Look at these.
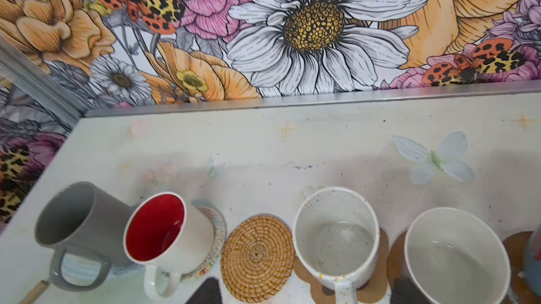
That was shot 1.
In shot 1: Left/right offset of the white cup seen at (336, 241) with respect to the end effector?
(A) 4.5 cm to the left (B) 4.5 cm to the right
(B)

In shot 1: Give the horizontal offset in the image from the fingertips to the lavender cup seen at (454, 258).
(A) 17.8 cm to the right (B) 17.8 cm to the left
(A)

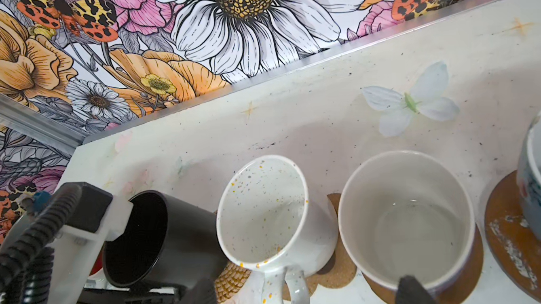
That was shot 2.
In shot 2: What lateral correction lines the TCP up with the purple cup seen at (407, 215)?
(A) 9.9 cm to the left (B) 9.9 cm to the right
(B)

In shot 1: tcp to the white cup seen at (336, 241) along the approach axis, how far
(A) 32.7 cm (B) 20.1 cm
(B)

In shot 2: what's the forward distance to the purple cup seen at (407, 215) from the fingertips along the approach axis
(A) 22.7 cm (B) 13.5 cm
(B)

